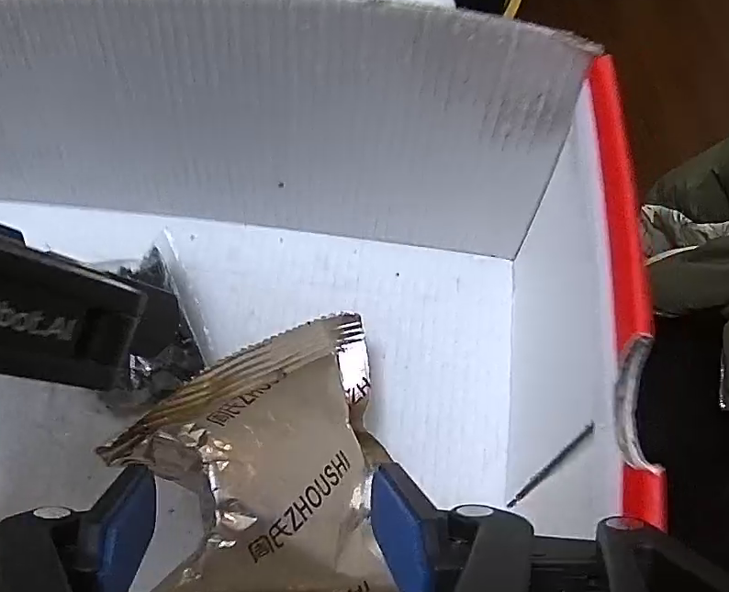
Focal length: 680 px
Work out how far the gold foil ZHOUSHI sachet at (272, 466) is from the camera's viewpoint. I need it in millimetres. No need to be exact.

180 mm

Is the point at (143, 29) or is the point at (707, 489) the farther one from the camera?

the point at (707, 489)

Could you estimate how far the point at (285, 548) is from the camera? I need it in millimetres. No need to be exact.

176 mm

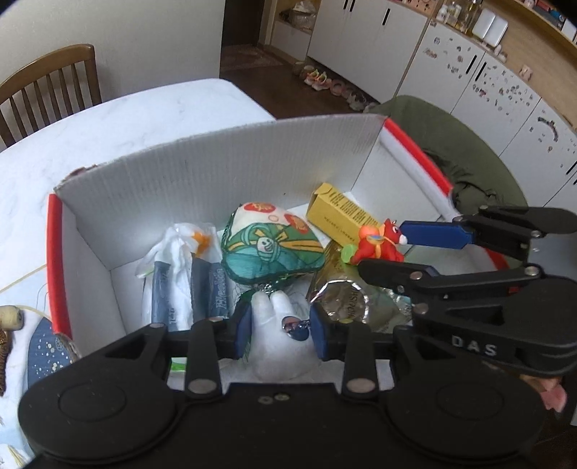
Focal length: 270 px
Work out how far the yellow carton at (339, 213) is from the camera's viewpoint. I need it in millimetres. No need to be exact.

243 mm

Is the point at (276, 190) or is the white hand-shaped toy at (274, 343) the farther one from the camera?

the point at (276, 190)

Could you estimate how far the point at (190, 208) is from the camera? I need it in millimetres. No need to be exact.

208 mm

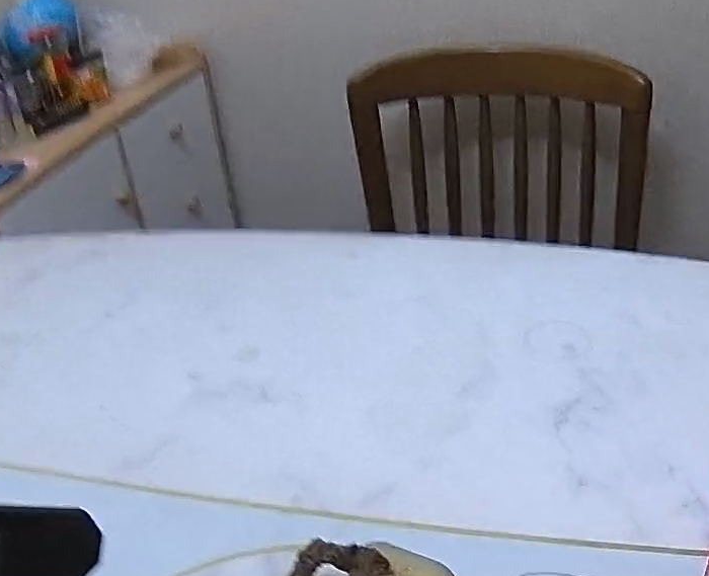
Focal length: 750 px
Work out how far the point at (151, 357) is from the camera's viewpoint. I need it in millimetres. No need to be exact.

545 mm

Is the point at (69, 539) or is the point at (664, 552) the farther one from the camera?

the point at (664, 552)

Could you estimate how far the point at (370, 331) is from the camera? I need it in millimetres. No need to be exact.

530 mm

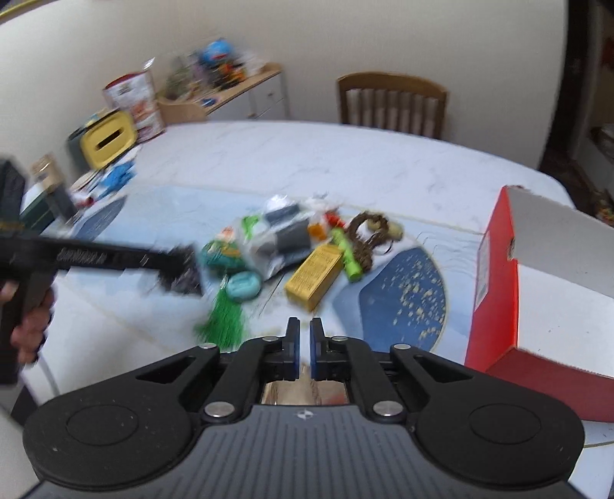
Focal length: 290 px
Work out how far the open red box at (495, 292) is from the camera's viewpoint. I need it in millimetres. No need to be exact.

226 mm

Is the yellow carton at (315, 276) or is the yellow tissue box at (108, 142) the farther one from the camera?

the yellow tissue box

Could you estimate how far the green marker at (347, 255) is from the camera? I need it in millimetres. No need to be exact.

341 mm

